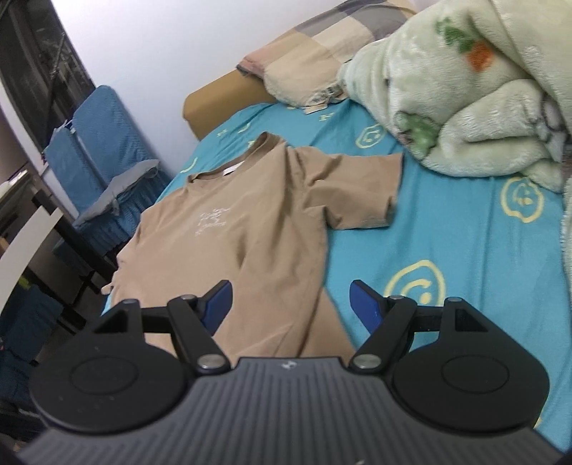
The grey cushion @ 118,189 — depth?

about 95.2 cm

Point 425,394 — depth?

about 4.2 cm

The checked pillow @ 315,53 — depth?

about 68.9 cm

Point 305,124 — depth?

about 61.3 cm

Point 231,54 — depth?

about 91.1 cm

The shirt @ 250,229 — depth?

about 35.5 cm

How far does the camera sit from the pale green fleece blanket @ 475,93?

about 22.4 cm

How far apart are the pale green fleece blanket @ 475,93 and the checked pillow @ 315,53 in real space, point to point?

about 60.5 cm

